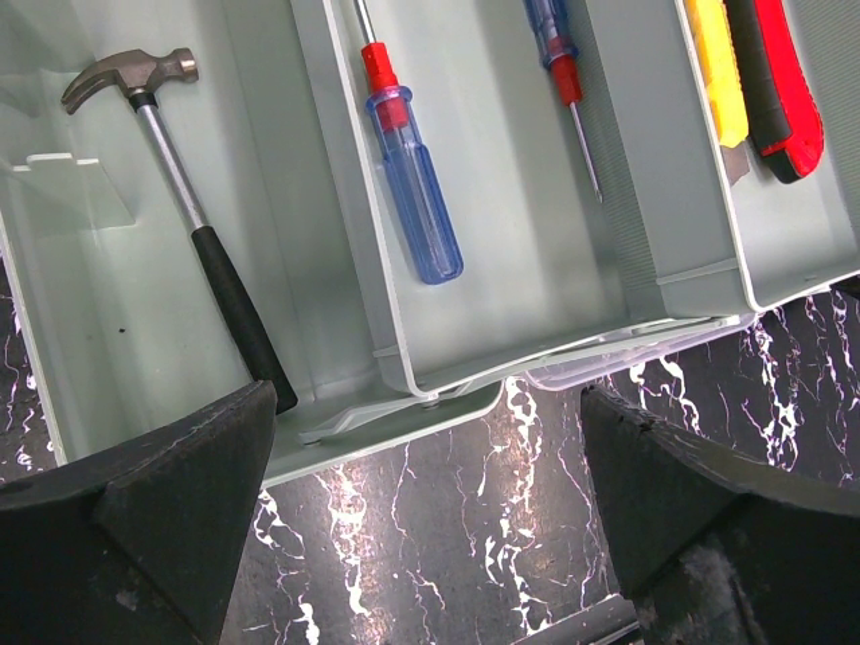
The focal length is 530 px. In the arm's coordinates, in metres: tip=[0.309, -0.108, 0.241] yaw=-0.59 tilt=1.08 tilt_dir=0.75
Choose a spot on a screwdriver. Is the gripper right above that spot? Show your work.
Screwdriver: pixel (407, 161)
Going straight down, the gripper lands at: (298, 404)
Error right in the picture ≈ 0.023 m
Error up in the picture ≈ 0.114 m
Picture right, in the arm's axes = (cos(yaw), sin(yaw)) = (cos(-0.59), sin(-0.59)) = (0.831, -0.556)
Picture up, in the arm's axes = (-sin(yaw), cos(yaw)) = (0.556, 0.831)
Move = error right * picture right + error up * picture up = 0.023 * (0.831, -0.556) + 0.114 * (0.556, 0.831) = (0.082, 0.082) m
Target = tip + move = (0.309, -0.108) + (0.082, 0.082) = (0.391, -0.026) m
Length of the move = sqrt(0.082^2 + 0.082^2) = 0.116 m
Lined up (within 0.02 m)? 0.116 >= 0.02, so no
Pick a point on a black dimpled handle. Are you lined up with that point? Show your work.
Black dimpled handle: pixel (243, 321)
Going straight down, the gripper lands at: (298, 404)
Error right in the picture ≈ -0.039 m
Error up in the picture ≈ 0.051 m
Picture right, in the arm's axes = (cos(yaw), sin(yaw)) = (cos(-0.59), sin(-0.59)) = (0.831, -0.556)
Picture up, in the arm's axes = (-sin(yaw), cos(yaw)) = (0.556, 0.831)
Move = error right * picture right + error up * picture up = -0.039 * (0.831, -0.556) + 0.051 * (0.556, 0.831) = (-0.004, 0.064) m
Target = tip + move = (0.309, -0.108) + (-0.004, 0.064) = (0.305, -0.044) m
Length of the move = sqrt((-0.004)^2 + 0.064^2) = 0.064 m
Lined up (within 0.02 m)? 0.064 >= 0.02, so no
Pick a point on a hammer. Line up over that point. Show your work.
Hammer: pixel (139, 73)
Going straight down, the gripper lands at: (298, 404)
Error right in the picture ≈ -0.112 m
Error up in the picture ≈ 0.201 m
Picture right, in the arm's axes = (cos(yaw), sin(yaw)) = (cos(-0.59), sin(-0.59)) = (0.831, -0.556)
Picture up, in the arm's axes = (-sin(yaw), cos(yaw)) = (0.556, 0.831)
Move = error right * picture right + error up * picture up = -0.112 * (0.831, -0.556) + 0.201 * (0.556, 0.831) = (0.019, 0.229) m
Target = tip + move = (0.309, -0.108) + (0.019, 0.229) = (0.328, 0.121) m
Length of the move = sqrt(0.019^2 + 0.229^2) = 0.230 m
Lined up already (within 0.02 m)? 0.230 >= 0.02, so no
